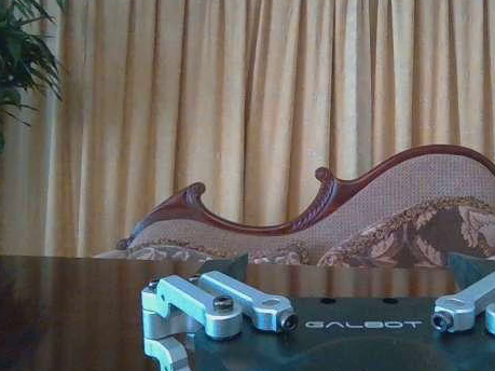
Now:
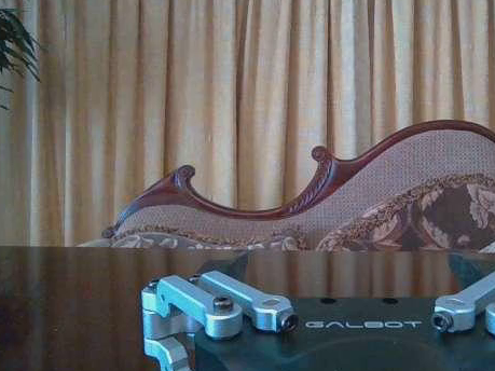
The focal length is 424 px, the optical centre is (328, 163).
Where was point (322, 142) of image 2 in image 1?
[325, 163]
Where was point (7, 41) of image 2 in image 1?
[33, 63]
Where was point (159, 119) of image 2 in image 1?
[170, 137]
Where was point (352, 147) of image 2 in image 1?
[353, 168]
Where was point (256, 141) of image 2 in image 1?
[262, 160]
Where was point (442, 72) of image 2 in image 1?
[440, 98]
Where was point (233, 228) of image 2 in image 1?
[240, 242]
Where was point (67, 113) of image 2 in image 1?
[84, 130]
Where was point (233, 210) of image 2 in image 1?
[240, 226]
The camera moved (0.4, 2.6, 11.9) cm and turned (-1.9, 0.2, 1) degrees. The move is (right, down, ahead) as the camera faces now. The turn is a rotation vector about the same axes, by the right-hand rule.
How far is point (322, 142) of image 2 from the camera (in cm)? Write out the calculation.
Match in image 1: (325, 163)
Lens distortion: small
With the camera's turn undone = (325, 163) rotated by (1.9, -0.2, -1) degrees = (323, 149)
Shift in y = 149 - 142 = 7 px, too small to triangulate
Depth ≈ 217.9 cm
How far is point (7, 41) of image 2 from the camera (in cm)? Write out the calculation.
Match in image 1: (33, 63)
Lens distortion: too large to triangulate
Depth ≈ 187.2 cm
